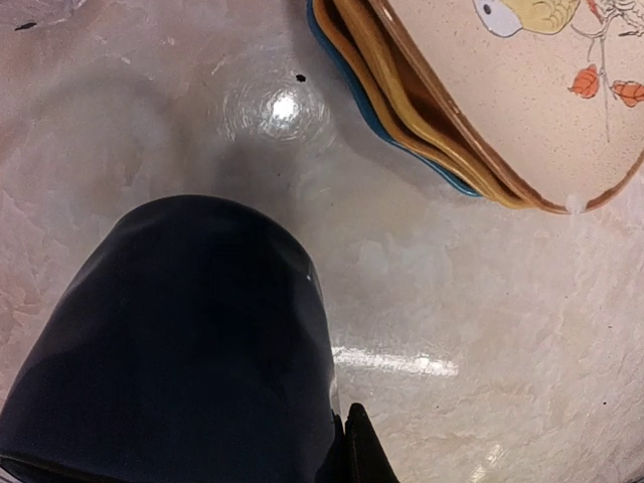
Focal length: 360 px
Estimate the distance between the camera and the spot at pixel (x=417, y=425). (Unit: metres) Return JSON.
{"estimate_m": 0.213}
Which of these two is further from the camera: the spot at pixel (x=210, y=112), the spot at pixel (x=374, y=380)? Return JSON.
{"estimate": "spot at pixel (x=374, y=380)"}
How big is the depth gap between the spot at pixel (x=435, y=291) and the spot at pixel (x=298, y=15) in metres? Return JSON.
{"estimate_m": 0.046}
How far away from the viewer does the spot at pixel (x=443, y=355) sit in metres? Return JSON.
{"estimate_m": 0.200}
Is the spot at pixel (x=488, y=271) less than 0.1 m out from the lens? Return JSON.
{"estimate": false}
